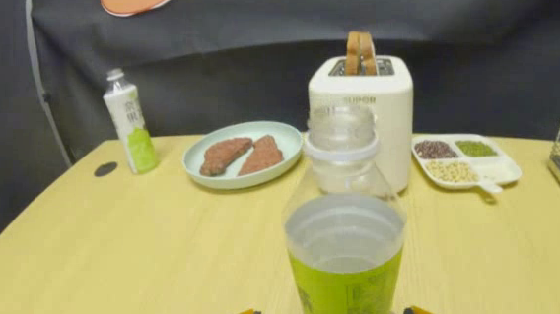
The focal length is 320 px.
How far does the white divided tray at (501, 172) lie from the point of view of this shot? 37.8 centimetres.
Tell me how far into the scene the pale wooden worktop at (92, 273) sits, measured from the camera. 32.0 centimetres.
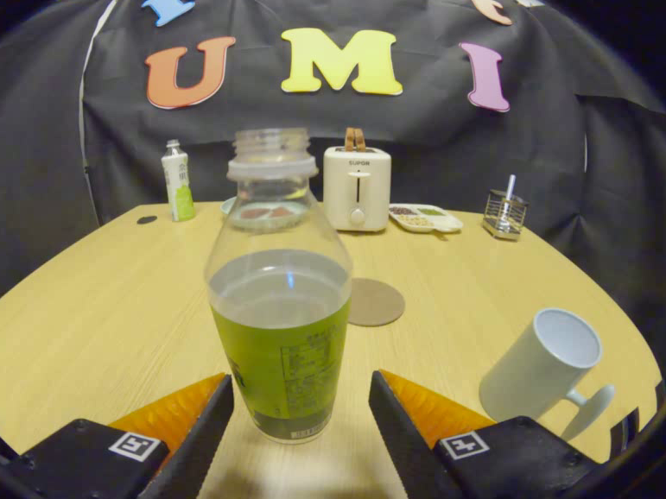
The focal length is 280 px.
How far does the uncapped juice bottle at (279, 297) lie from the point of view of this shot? 9.3 centimetres.
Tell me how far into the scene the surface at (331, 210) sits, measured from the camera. 49.7 centimetres.
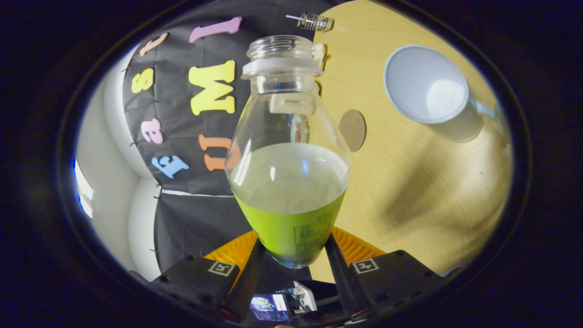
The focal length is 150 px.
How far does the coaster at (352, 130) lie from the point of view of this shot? 29.2 centimetres.
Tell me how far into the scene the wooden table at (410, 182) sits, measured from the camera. 14.6 centimetres.
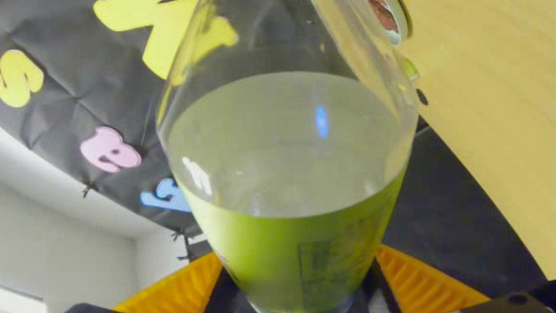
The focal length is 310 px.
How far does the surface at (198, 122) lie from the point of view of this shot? 6.4 centimetres.
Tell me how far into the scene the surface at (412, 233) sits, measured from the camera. 94.4 centimetres.
